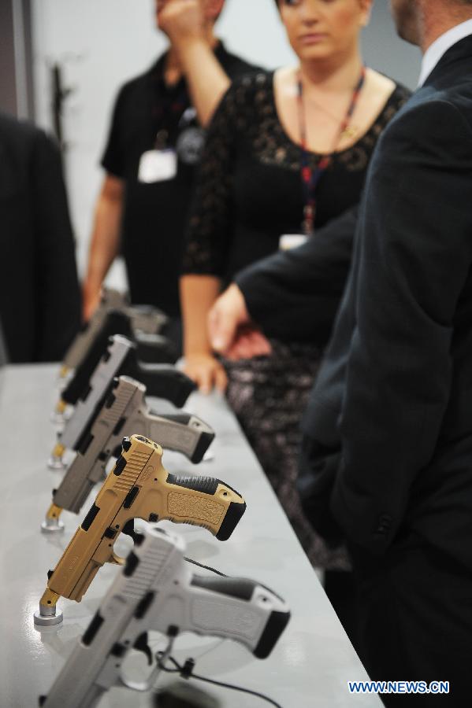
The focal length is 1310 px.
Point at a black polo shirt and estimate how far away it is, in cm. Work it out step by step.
Position in the image: (163, 197)
Edges: (146, 301), (163, 56)
Apparent size = sqrt((163 - 146)^2 + (301 - 56)^2) = 246 px
Physical size: about 53.7 cm
Distance = focal length * physical size / apparent size = 1310 * 53.7 / 246 = 286.0 cm
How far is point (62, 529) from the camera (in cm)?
175.4
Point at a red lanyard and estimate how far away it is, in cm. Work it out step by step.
Position in the image: (325, 159)
Edges: (302, 231), (364, 66)
Apparent size = sqrt((364 - 302)^2 + (231 - 66)^2) = 176 px
Physical size: about 29.0 cm
Distance = focal length * physical size / apparent size = 1310 * 29.0 / 176 = 215.9 cm
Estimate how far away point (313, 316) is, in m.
2.182
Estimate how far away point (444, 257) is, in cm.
161.3
